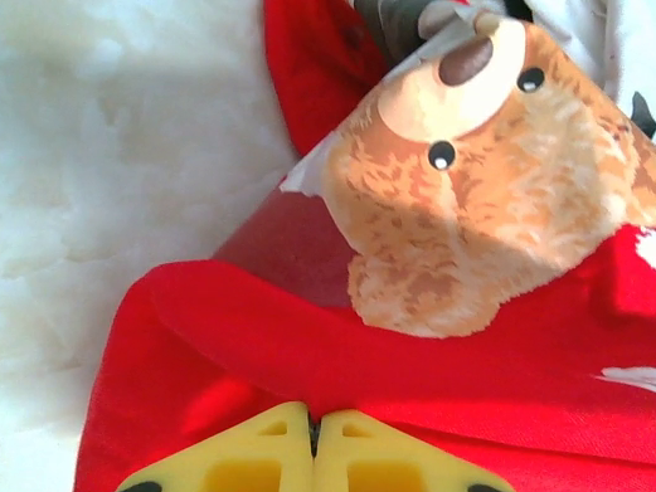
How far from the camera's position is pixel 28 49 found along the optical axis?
0.678 ft

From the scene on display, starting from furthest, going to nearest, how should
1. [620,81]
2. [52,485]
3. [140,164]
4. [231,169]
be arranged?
[620,81]
[231,169]
[140,164]
[52,485]

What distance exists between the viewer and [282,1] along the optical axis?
258 millimetres

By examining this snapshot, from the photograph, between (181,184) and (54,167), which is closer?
(54,167)

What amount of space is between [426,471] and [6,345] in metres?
0.182

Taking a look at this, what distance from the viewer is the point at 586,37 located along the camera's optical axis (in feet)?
1.122

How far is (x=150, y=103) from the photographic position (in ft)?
0.759

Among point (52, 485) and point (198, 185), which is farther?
point (198, 185)

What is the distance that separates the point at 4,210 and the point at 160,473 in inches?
6.82

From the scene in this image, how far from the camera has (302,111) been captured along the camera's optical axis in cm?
25.9

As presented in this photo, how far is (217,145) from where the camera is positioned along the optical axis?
246mm

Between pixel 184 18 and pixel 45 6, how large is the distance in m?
0.063

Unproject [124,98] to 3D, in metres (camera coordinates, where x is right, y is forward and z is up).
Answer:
(-0.094, 0.225, 0.068)

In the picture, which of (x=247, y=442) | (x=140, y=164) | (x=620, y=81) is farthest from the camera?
(x=620, y=81)

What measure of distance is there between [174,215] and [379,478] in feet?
0.599

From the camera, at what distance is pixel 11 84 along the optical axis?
20.1 cm

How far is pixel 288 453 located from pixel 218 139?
20.1cm

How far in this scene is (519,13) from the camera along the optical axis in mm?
383

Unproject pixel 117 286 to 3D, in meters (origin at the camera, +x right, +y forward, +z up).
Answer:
(-0.091, 0.211, -0.017)

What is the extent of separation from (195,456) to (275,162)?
0.674ft

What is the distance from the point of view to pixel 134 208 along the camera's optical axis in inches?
8.67

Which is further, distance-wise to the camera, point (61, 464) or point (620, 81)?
point (620, 81)

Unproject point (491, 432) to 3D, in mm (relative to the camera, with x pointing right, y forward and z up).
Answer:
(31, 94, -35)
